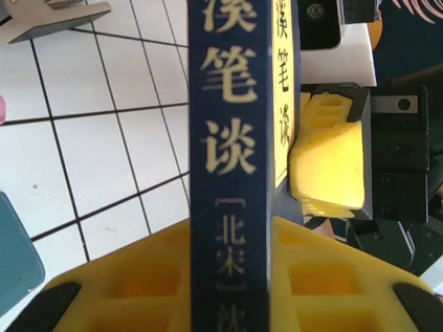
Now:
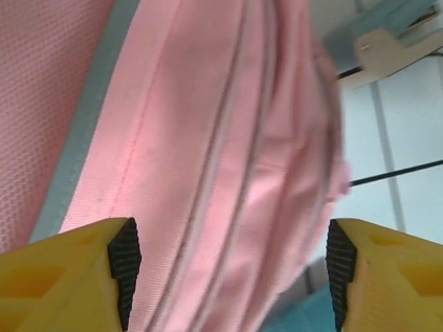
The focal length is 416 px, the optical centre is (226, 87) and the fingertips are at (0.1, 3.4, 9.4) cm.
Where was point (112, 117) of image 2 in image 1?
out of view
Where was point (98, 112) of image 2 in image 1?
out of view
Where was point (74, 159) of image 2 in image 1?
out of view
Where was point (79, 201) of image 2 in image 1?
out of view
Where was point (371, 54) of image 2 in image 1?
[19, 7]
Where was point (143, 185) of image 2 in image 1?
out of view
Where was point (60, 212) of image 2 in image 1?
out of view
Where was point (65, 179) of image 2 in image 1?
out of view
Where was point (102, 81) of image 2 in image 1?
out of view
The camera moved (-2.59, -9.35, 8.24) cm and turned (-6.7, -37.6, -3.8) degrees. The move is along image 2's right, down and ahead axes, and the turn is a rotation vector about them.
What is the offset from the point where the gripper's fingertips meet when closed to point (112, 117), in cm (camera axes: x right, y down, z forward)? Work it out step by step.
Match in image 1: out of view, so can't triangulate
Depth ≈ 15.4 cm
Right of the camera = (x − centre x) × depth ÷ focal length = (112 − 226) × 15.4 ÷ 416 = -4.2 cm
Down from the camera = (y − centre y) × depth ÷ focal length = (117 − 87) × 15.4 ÷ 416 = 1.1 cm
Offset = (right, down, depth) − fingertips = (-4.2, 1.1, 15.4) − (0.1, 3.4, 9.4) = (-4.3, -2.3, 6.0) cm
Between the fingers? no
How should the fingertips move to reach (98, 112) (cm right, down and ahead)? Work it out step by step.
Match in image 1: out of view, so can't triangulate
Depth ≈ 15.3 cm
Right of the camera = (x − centre x) × depth ÷ focal length = (98 − 226) × 15.3 ÷ 416 = -4.7 cm
Down from the camera = (y − centre y) × depth ÷ focal length = (112 − 87) × 15.3 ÷ 416 = 0.9 cm
Offset = (right, down, depth) − fingertips = (-4.7, 0.9, 15.3) − (0.1, 3.4, 9.4) = (-4.8, -2.5, 5.9) cm
Between the fingers? no
